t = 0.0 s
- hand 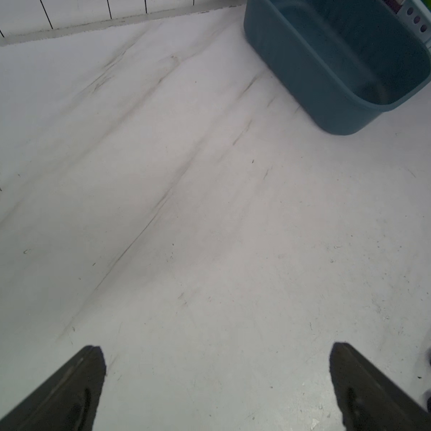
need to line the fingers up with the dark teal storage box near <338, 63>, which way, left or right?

right

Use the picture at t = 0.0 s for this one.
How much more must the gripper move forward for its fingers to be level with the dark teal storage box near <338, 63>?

36.3 centimetres

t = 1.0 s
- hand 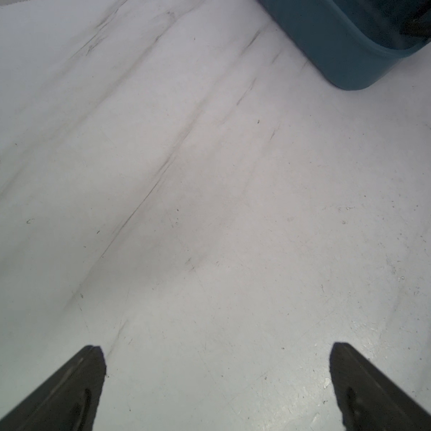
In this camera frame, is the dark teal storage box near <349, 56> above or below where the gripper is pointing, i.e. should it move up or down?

up

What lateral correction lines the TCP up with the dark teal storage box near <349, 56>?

14.9 centimetres right

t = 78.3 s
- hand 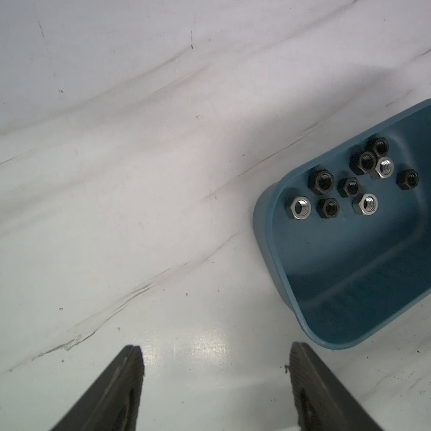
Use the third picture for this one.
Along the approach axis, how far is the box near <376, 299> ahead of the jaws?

14.2 centimetres

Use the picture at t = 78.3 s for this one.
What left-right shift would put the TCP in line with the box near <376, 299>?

18.8 centimetres right

